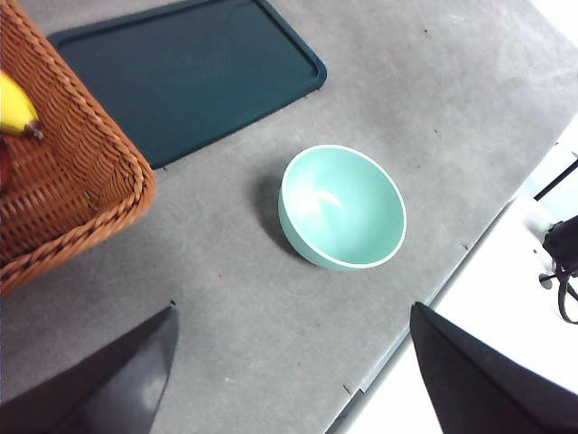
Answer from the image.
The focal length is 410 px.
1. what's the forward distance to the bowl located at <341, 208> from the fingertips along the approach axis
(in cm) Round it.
29
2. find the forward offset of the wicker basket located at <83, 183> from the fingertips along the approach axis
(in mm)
206
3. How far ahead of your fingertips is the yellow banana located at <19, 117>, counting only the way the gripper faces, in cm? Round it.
19
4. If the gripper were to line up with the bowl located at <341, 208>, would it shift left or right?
right
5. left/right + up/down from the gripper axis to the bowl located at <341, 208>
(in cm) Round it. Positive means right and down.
5, 7
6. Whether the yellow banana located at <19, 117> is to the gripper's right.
No
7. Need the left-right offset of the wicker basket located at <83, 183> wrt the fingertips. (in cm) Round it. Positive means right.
-17
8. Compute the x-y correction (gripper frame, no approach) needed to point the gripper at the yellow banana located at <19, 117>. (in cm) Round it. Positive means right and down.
-20, -4
